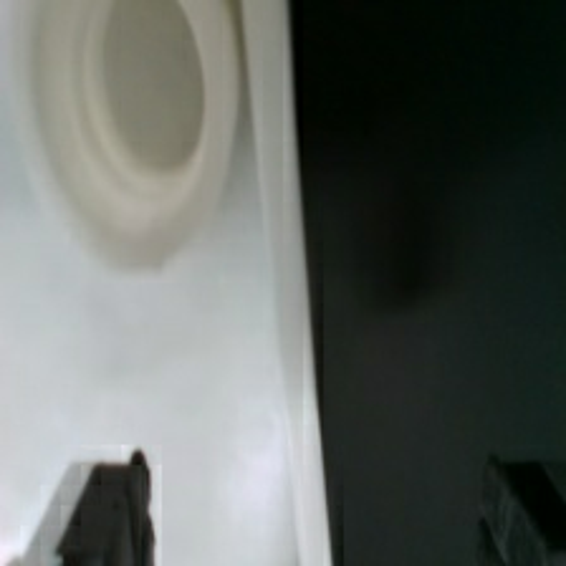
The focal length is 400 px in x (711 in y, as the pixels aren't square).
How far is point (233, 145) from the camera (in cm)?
9.6
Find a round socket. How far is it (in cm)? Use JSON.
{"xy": [140, 114], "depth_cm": 9.3}
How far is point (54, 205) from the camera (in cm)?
9.5
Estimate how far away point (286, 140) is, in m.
0.10
